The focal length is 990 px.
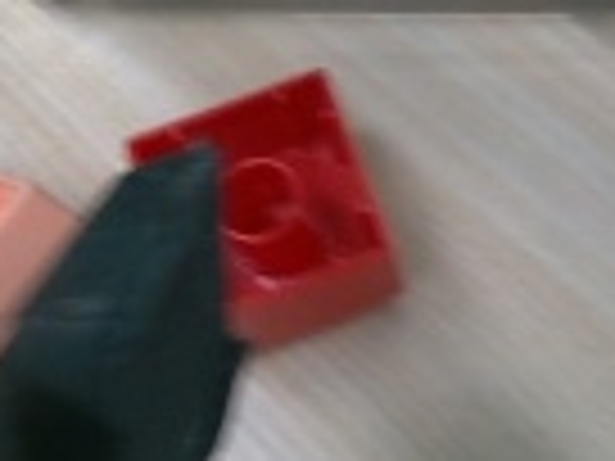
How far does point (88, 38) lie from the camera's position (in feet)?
0.608

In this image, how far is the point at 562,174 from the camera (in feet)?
0.518

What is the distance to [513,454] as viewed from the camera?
144 mm

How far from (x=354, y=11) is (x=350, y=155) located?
46 mm

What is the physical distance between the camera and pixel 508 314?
152mm

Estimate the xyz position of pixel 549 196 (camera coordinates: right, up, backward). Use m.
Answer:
(0.040, 0.006, -0.157)

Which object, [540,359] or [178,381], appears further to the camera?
[540,359]

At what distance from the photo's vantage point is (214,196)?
0.095m

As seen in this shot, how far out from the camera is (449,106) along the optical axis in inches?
6.54

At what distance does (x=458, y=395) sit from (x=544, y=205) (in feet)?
0.110

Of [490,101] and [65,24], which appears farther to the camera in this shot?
[65,24]

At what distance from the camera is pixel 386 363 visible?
15.3 cm

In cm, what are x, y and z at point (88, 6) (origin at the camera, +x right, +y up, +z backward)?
(-4.1, 4.3, -18.8)

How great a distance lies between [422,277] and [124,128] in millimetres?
60

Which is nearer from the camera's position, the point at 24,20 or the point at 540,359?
the point at 540,359

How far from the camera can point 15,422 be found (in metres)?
0.071

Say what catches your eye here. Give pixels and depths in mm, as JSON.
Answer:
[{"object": "red brick", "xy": [278, 205], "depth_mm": 145}]

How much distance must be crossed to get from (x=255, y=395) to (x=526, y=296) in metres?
0.045
